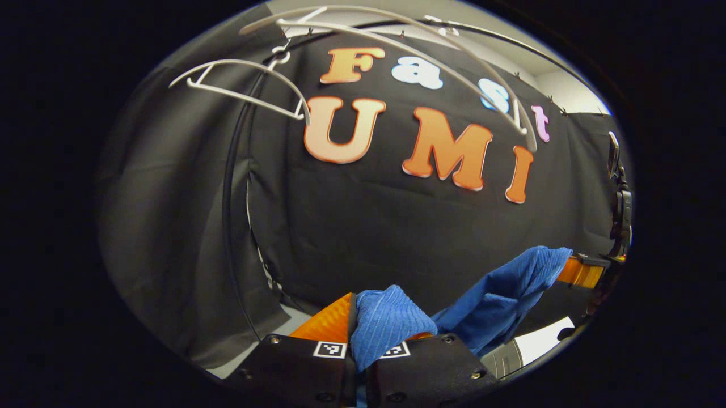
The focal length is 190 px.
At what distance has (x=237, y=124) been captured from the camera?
0.802 feet

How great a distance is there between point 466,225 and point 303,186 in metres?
0.720

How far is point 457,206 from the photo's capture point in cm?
66.4

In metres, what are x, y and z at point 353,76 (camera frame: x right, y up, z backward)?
(-0.035, 0.609, -0.556)

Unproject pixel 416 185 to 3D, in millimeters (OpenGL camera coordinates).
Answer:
(203, 96, -660)

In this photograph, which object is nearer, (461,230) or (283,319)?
(461,230)

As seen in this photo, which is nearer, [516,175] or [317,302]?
[516,175]

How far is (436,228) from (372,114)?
565mm

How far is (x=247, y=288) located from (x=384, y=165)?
0.908 meters

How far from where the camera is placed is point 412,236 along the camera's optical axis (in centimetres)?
70.9

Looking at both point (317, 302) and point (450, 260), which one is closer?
point (450, 260)

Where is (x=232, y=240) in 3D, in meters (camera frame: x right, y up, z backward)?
(-0.555, -0.161, -0.617)

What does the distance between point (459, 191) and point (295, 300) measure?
1136 millimetres

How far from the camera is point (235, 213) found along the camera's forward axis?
0.629m

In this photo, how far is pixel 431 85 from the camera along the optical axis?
550 mm

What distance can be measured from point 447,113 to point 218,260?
1.157m

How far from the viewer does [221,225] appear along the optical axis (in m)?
0.568

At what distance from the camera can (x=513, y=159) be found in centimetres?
58.8

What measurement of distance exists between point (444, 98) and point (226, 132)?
0.885 m

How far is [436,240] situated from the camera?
70.3cm

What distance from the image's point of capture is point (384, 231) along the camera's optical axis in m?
0.718
